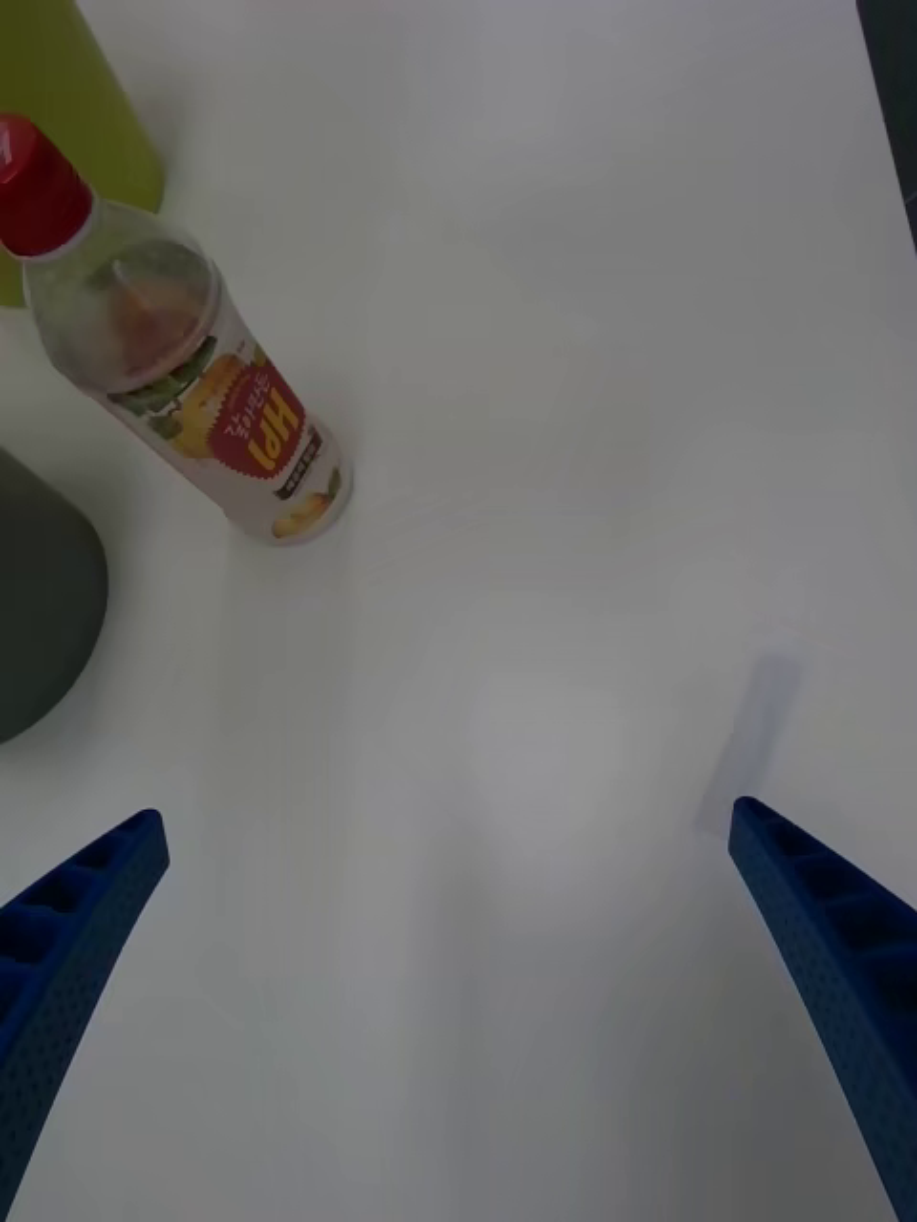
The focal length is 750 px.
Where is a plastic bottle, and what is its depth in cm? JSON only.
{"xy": [134, 316], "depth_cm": 24.4}
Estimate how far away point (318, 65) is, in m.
0.481
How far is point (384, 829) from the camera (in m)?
0.341
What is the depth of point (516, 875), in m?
0.323
